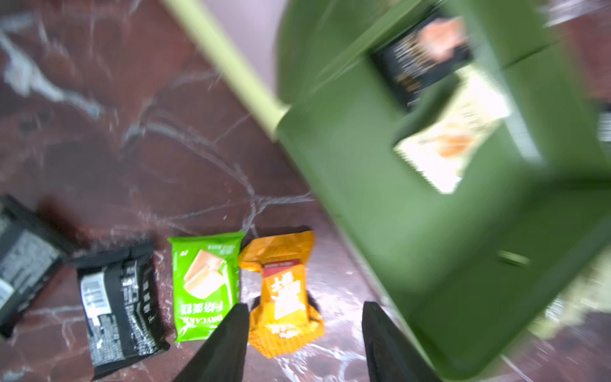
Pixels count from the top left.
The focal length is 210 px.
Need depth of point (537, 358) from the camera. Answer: 20.8 centimetres
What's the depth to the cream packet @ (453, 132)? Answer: 16.8 centimetres
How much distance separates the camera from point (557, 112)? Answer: 16.7 centimetres
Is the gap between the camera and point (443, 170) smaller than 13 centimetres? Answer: no
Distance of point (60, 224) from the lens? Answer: 15.6 centimetres
